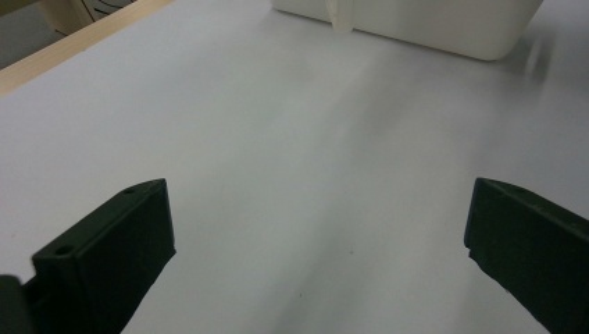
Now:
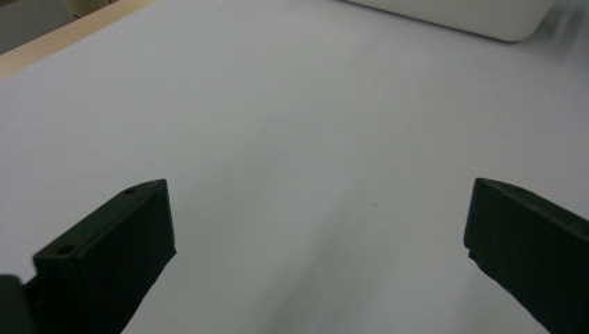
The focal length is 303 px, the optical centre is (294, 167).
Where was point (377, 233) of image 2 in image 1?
[352, 284]
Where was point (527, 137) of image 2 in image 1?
[507, 166]
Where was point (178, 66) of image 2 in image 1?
[146, 99]
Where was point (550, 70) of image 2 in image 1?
[529, 90]
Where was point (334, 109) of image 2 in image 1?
[307, 142]
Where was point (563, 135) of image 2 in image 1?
[544, 163]
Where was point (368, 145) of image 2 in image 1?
[343, 182]
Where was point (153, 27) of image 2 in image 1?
[121, 55]
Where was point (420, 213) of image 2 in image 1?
[397, 259]
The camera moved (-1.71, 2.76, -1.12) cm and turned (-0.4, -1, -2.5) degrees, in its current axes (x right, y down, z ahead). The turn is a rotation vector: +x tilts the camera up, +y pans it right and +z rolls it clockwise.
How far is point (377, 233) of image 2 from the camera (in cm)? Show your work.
Match in image 1: (352, 284)
Lens distortion: small
Without the rotation = (352, 284) rotated by (0.4, 1, 2.5) degrees = (352, 284)
Shift in y = 284 - 233 = 51 px
Pixels from centre = 284 - 167 = 117 px
Depth = (focal length * move down - pixels from centre * move ahead) / shift = (303 * 2.76 - 117 * (-1.12)) / 51 = (836.28 - (-131.04)) / 51 = 967.32 / 51 = 19.0 cm
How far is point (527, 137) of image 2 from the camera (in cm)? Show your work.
Match in image 1: (507, 166)
Lens distortion: small
Without the rotation = (507, 166) rotated by (0.4, 1, 2.5) degrees = (515, 173)
Shift in y = 173 - 137 = 36 px
Pixels from centre = 173 - 167 = 6 px
Depth = (focal length * move down - pixels from centre * move ahead) / shift = (303 * 2.76 - 6 * (-1.12)) / 36 = (836.28 - (-6.72)) / 36 = 843 / 36 = 23.4 cm
